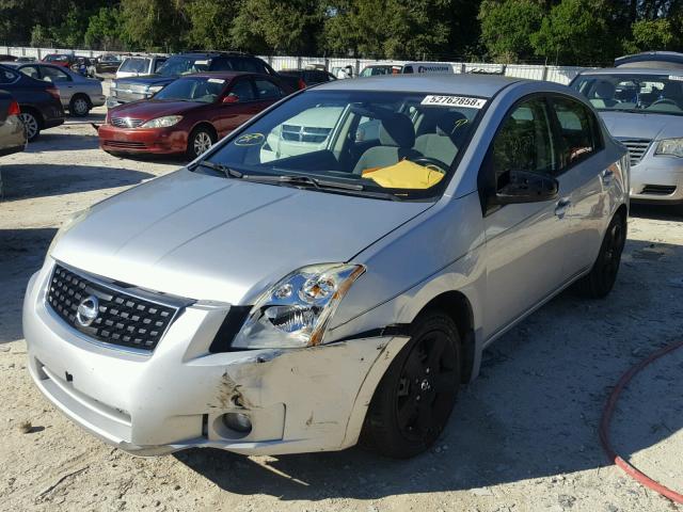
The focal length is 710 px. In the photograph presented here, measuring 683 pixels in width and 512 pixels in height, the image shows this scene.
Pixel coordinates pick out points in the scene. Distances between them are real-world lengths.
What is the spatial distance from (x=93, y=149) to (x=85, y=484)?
11.4m

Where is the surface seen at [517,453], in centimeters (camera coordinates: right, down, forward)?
(85, 96, 343)

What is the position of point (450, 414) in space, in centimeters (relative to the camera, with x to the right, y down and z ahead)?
(55, 79, 353)

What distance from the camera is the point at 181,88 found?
42.7 feet

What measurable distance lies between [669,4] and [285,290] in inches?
1741

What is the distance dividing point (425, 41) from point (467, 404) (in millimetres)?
42431

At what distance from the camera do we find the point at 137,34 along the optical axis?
54.8m

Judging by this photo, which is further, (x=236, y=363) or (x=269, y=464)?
(x=269, y=464)

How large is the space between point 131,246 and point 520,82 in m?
2.61

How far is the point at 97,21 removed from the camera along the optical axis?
223 ft

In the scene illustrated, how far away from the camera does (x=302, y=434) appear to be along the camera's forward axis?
2768 mm

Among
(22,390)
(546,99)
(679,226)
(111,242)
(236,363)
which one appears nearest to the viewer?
(236,363)

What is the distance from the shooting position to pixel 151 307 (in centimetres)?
271

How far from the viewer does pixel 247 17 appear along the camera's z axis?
48562 mm

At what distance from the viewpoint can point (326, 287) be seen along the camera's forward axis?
9.04ft

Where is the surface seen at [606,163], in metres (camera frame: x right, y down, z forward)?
(1.93, -0.67, 5.14)

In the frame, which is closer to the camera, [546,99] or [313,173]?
[313,173]

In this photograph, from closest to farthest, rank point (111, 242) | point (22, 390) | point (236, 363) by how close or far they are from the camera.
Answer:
point (236, 363) < point (111, 242) < point (22, 390)

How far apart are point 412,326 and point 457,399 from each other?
1.03m

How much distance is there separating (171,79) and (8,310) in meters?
13.6

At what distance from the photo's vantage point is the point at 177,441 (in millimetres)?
2686

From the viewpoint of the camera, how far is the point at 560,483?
10.5ft
